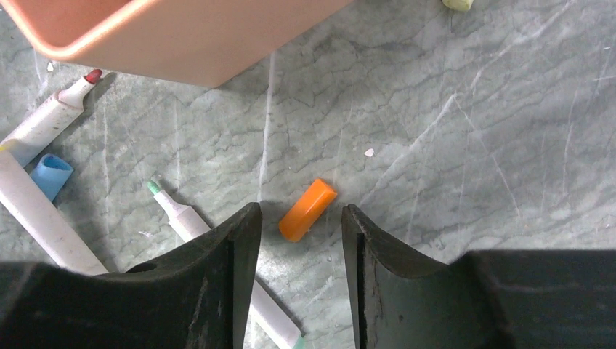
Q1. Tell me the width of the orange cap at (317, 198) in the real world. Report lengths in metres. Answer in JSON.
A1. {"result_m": 0.012}

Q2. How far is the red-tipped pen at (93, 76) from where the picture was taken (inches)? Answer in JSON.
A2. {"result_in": 5.3}

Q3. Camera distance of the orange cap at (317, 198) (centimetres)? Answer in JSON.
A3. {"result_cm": 14.7}

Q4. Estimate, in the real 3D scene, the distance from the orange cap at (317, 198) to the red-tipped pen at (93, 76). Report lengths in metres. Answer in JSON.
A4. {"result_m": 0.111}

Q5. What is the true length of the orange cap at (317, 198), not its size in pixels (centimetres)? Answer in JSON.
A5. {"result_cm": 3.3}

